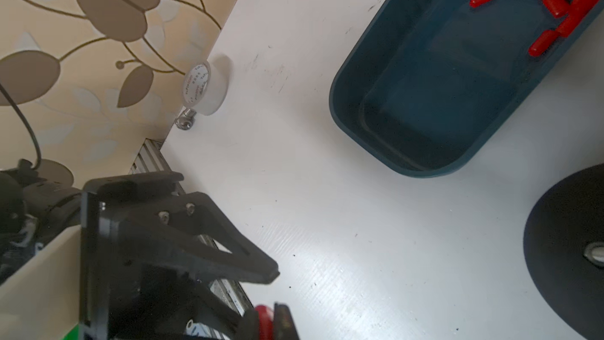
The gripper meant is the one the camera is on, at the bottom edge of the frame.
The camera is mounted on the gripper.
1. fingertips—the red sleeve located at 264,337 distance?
0.011 m.
